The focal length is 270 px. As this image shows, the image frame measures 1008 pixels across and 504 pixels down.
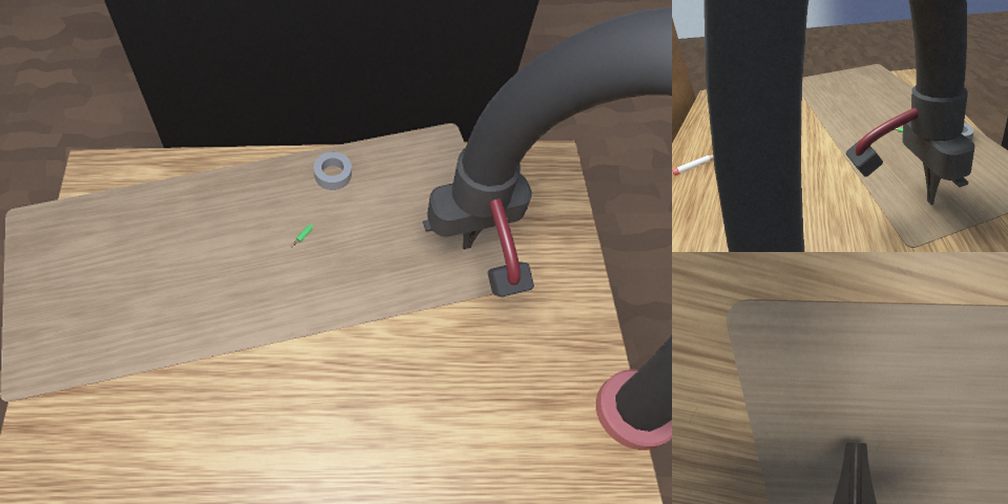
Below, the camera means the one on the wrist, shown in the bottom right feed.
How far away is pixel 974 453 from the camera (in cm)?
14.4

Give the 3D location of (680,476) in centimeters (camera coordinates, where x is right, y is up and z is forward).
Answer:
(-10.1, -6.3, 17.9)

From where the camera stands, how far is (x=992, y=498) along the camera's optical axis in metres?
0.161

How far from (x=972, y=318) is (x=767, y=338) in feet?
0.284

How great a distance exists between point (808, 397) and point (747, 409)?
3.3cm

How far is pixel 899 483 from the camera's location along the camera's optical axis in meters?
0.162

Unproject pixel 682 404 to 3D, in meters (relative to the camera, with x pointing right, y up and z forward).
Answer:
(-0.082, -0.014, 0.148)

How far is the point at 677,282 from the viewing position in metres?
0.115

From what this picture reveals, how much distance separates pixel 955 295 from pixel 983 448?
8.5 centimetres

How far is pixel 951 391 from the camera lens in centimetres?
12.6

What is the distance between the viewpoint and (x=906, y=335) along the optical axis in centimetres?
11.5

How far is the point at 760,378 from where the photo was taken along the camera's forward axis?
13.3cm

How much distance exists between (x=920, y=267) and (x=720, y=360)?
0.320ft

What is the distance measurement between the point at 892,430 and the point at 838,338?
0.058 metres

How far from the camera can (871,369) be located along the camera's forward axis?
4.90 inches

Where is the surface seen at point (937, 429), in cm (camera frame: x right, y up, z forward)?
(5.0, -2.7, 13.9)

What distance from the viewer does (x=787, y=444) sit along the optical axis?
153mm
